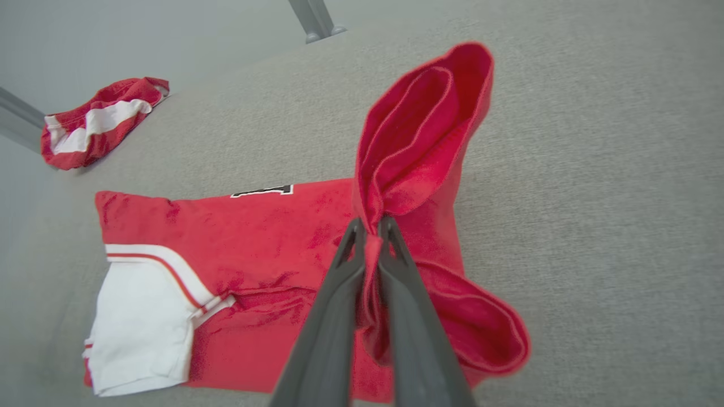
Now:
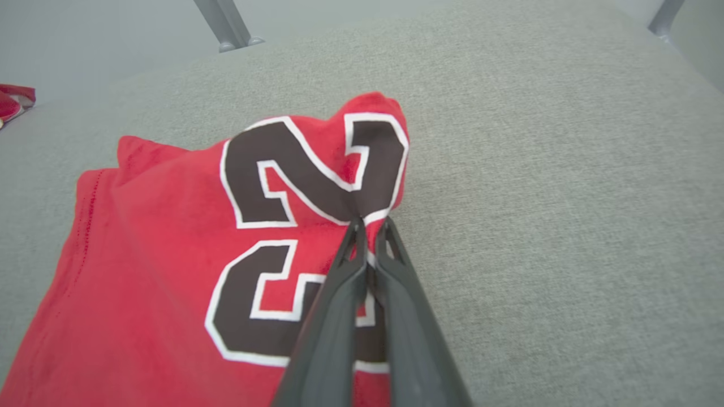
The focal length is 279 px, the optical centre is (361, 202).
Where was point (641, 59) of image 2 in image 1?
out of view
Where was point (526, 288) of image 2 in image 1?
[626, 213]
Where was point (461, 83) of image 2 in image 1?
[558, 43]
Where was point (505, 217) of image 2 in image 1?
[605, 155]
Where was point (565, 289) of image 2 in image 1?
[664, 213]
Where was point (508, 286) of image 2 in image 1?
[609, 211]
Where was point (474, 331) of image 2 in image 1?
[577, 245]
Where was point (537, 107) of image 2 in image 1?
[637, 60]
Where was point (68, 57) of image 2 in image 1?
[184, 57]
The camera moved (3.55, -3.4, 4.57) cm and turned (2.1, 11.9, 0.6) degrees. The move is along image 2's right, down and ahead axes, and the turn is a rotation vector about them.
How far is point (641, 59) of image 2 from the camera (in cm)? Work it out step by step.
Match in image 1: out of view, so can't triangulate
Depth ≈ 22.6 cm
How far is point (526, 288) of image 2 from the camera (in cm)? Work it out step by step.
Match in image 1: (626, 213)
Lens distortion: too large to triangulate
Depth ≈ 14.6 cm
